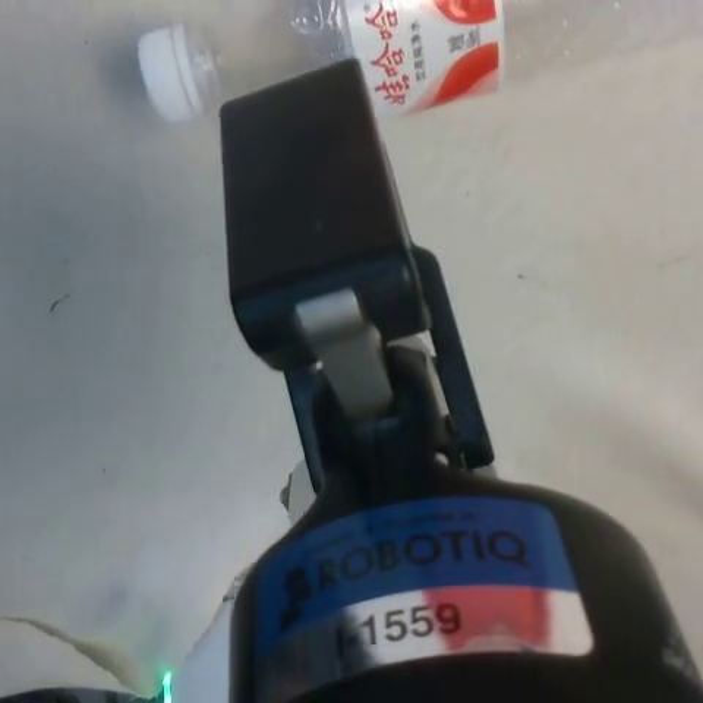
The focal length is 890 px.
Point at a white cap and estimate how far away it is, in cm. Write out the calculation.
Location: (177, 71)
Endpoints: (143, 82), (193, 69)
Apparent span = sqrt((193 - 143)^2 + (82 - 69)^2) = 52 px
Actual span: about 1.8 cm
Distance = focal length * actual span / apparent span = 890 * 1.8 / 52 = 30.8 cm
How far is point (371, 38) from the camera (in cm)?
28.9
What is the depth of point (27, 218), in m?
0.402
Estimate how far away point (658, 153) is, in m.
0.400
